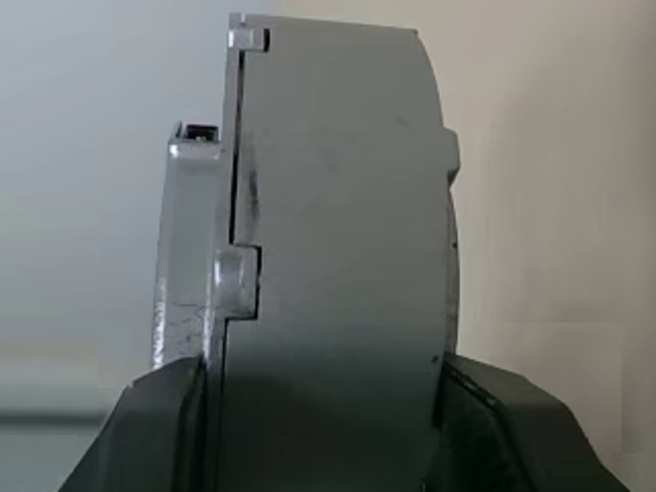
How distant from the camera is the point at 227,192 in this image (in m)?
0.092

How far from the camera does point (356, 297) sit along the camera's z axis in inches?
3.52

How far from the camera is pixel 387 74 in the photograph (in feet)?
0.340

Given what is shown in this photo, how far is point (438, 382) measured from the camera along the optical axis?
0.294 feet

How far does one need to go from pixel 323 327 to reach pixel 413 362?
0.035 feet

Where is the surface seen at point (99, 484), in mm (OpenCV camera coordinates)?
(-19, 21, 66)

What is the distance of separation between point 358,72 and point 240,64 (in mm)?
15

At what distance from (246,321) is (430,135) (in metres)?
0.033

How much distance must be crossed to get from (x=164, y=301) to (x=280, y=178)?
2.5 cm

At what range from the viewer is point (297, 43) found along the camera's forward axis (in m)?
0.104

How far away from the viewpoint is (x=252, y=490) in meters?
0.089

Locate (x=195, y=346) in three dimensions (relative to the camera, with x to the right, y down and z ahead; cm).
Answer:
(-1.7, 1.3, 10.0)

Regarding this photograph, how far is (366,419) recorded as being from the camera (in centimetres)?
8.9

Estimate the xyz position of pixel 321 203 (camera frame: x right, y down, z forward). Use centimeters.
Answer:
(-0.1, -0.5, 9.3)

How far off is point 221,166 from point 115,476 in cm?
4.0

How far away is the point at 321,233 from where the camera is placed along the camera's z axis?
91 mm

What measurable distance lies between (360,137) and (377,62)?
0.012m

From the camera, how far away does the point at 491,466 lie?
0.250ft
